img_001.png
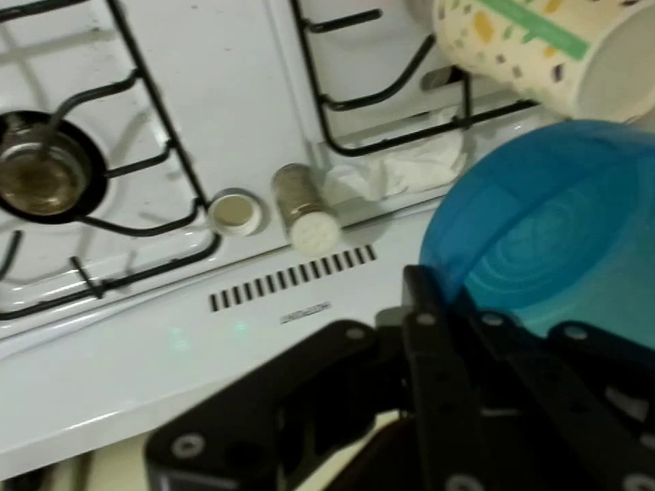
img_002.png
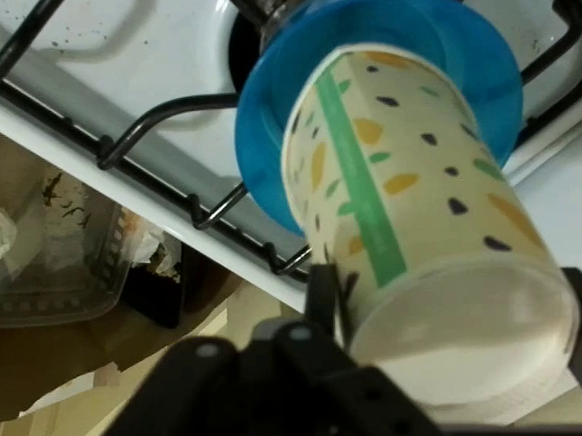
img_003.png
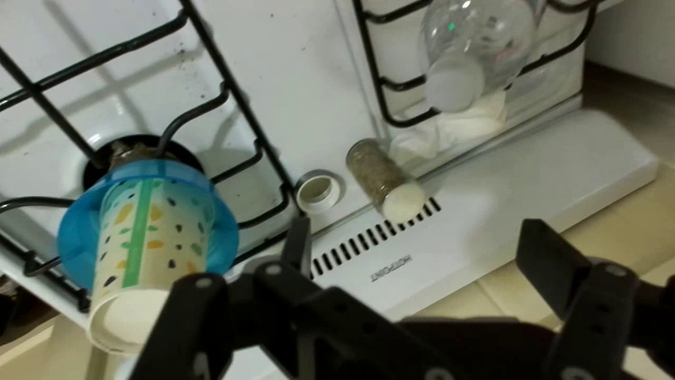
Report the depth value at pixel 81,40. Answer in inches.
11.2 in
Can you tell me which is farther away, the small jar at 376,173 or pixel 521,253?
the small jar at 376,173
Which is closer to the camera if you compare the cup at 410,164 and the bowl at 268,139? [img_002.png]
the cup
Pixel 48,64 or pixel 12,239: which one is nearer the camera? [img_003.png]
pixel 48,64
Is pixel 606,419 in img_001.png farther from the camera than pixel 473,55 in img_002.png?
nope
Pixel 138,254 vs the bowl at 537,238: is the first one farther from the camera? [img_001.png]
yep
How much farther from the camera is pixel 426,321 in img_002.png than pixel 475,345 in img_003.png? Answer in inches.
2.2 in
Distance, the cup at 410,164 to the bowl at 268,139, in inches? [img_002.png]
3.6 in
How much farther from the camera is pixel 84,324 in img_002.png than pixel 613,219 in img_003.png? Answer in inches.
7.7 in
